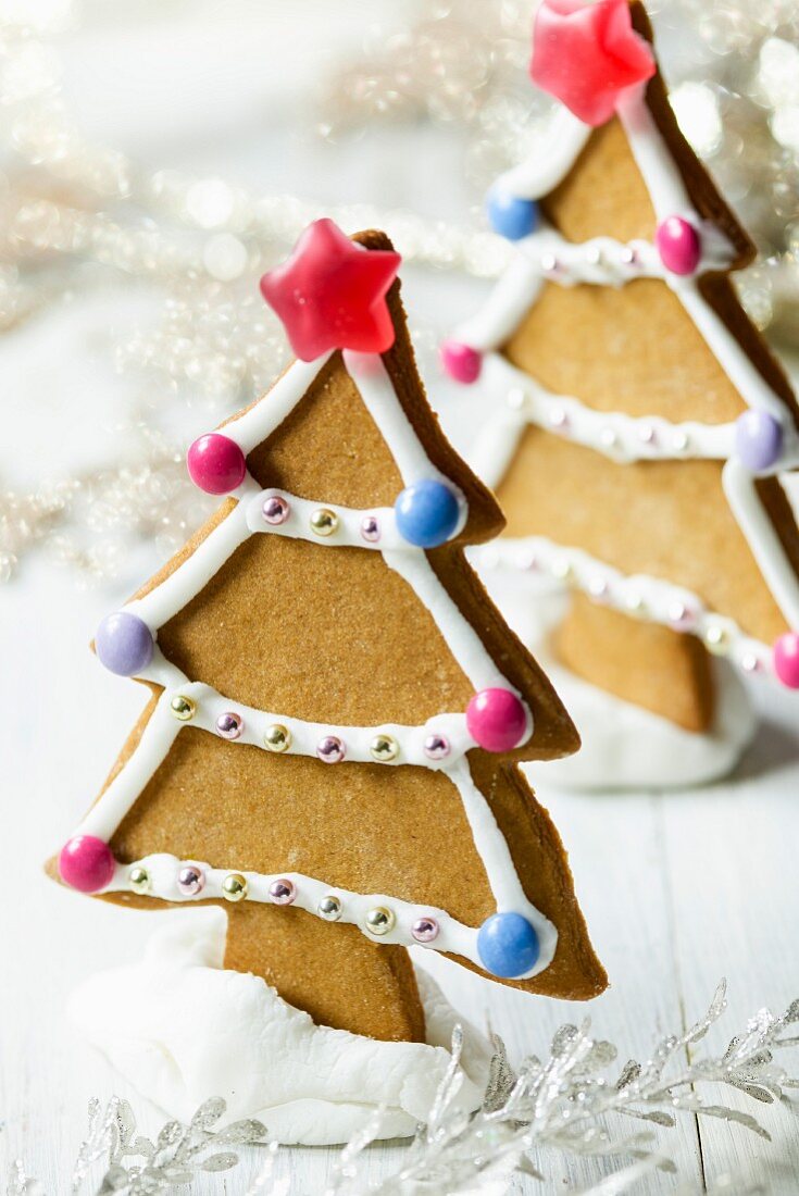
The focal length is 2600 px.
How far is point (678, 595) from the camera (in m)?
0.486
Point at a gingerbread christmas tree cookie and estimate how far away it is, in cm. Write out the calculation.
Location: (338, 693)
Edges: (302, 238), (369, 1033)
Apparent span = √((369 - 302)² + (1033 - 238)²) = 798 px
True span ≈ 12.3 cm
Distance = focal length · true span / apparent span = 2600 · 12.3 / 798 = 40.1 cm
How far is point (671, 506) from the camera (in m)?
0.485
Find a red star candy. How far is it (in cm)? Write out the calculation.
Location: (333, 294)
Edges: (296, 246), (379, 351)
Apparent span = √((379 - 296)² + (351 - 246)²) = 134 px
True span ≈ 2.0 cm
Distance = focal length · true span / apparent span = 2600 · 2.0 / 134 = 38.8 cm
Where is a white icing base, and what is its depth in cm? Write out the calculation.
Location: (260, 1043)
Edges: (76, 993), (478, 1100)
Apparent span = √((478 - 76)² + (1100 - 993)²) = 416 px
True span ≈ 6.7 cm
Distance = focal length · true span / apparent span = 2600 · 6.7 / 416 = 41.9 cm
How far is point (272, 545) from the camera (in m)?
0.397
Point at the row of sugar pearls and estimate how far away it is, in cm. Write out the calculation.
Location: (492, 935)
Edges: (59, 860), (536, 949)
Apparent span = √((536 - 59)² + (949 - 860)²) = 485 px
True span ≈ 7.6 cm
Distance = focal length · true span / apparent span = 2600 · 7.6 / 485 = 40.7 cm
